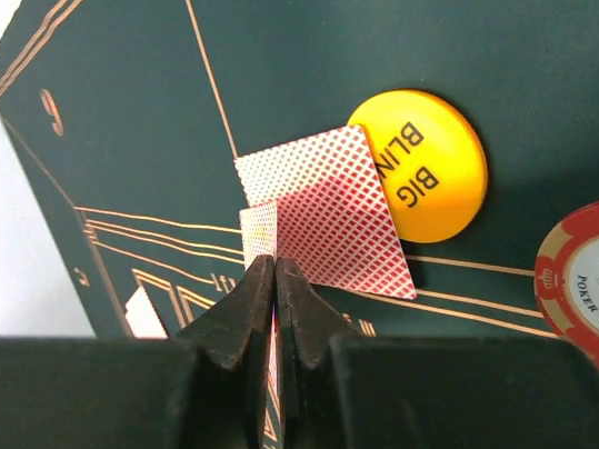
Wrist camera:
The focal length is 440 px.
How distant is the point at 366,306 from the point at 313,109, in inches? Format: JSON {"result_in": 3.2}
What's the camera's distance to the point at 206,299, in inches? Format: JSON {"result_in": 11.8}
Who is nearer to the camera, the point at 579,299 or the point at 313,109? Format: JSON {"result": "point at 579,299"}
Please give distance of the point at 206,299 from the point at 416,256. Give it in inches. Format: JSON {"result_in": 7.3}
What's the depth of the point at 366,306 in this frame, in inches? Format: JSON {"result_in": 7.1}
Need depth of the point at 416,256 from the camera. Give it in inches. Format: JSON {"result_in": 5.9}
